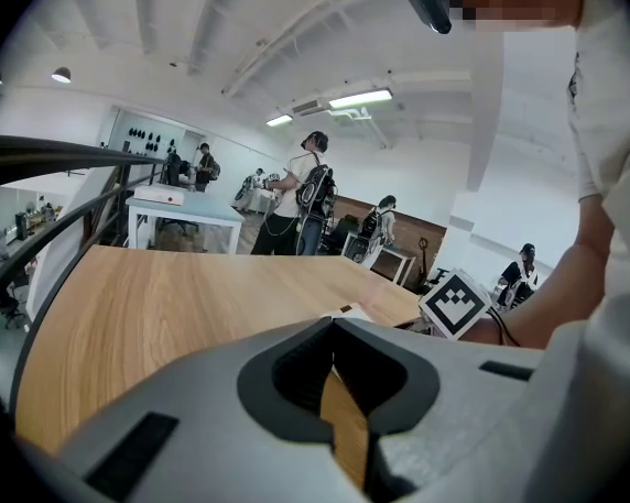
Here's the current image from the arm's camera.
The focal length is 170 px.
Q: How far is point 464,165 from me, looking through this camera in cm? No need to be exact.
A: 210
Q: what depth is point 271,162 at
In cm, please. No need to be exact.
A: 509
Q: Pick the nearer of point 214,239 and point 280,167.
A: point 214,239
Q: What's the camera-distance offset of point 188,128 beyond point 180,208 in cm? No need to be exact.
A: 278
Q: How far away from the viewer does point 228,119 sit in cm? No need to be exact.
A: 391
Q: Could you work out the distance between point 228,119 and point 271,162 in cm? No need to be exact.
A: 196
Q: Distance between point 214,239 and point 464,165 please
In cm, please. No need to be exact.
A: 456
